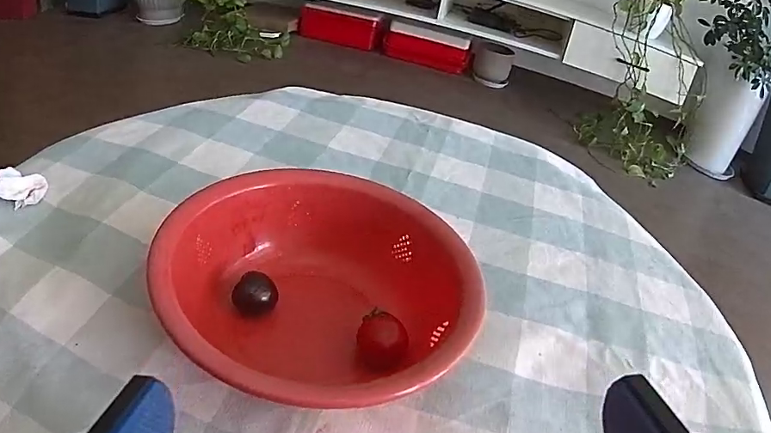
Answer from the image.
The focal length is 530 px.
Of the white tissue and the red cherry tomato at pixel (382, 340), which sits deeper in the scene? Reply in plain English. That would be the white tissue.
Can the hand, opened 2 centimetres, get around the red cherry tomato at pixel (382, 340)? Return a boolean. False
